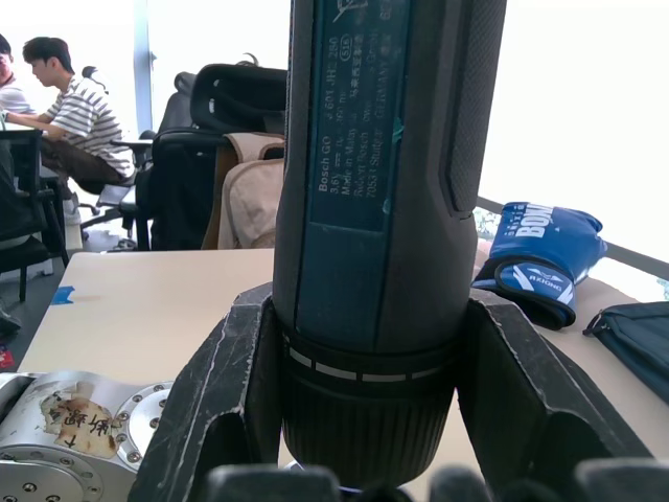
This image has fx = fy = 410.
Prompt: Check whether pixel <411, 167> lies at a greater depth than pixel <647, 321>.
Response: Nope.

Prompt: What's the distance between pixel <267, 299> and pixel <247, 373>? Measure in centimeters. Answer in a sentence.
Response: The vector from pixel <267, 299> to pixel <247, 373> has a length of 2.1 centimeters.

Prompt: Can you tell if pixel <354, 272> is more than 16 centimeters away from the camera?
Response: Nope.

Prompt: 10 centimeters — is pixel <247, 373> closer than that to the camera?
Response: Yep.

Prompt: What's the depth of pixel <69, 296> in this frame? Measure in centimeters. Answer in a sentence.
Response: The distance from the camera to pixel <69, 296> is 44.3 centimeters.

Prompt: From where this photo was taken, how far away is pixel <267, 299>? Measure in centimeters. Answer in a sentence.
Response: Pixel <267, 299> is at a depth of 8.0 centimeters.

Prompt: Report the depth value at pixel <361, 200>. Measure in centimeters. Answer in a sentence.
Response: Measured from the camera, pixel <361, 200> is 6.3 centimeters away.

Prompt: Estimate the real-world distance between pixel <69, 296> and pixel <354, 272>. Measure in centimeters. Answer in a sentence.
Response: The direct distance between pixel <69, 296> and pixel <354, 272> works out to 47.9 centimeters.

